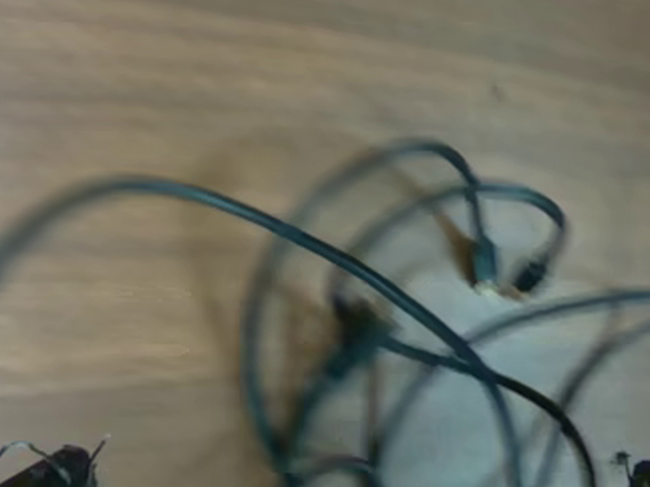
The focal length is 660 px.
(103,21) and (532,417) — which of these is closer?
(103,21)

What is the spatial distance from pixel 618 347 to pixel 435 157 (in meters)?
0.17

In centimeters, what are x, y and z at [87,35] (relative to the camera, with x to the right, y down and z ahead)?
(-9.1, -8.0, 25.9)

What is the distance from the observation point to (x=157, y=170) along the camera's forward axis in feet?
0.89

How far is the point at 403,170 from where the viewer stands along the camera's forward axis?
12.44 inches

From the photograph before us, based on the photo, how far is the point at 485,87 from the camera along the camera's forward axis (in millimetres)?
333

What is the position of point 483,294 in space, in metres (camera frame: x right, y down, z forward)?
(0.084, 0.027, 0.338)

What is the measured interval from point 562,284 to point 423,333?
9.4cm

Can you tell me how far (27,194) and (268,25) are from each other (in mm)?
121

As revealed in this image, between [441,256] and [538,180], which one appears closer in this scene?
[441,256]

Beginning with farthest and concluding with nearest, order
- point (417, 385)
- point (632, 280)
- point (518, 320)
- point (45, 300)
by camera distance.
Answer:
point (632, 280), point (518, 320), point (417, 385), point (45, 300)

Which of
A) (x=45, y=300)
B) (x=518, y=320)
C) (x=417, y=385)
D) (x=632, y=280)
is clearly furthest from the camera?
(x=632, y=280)

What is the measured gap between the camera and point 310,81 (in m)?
0.29

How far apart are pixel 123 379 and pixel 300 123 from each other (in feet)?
0.43

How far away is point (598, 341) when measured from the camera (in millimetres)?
373

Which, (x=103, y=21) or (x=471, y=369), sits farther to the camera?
(x=471, y=369)

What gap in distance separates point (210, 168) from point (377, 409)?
0.456ft

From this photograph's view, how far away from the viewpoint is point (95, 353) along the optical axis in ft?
0.86

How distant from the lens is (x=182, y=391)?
10.93 inches

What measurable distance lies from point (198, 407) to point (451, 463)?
139 mm

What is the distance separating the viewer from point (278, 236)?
0.959 ft

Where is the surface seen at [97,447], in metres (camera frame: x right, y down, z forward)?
(-0.090, 0.082, 0.265)

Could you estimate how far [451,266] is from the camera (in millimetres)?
330
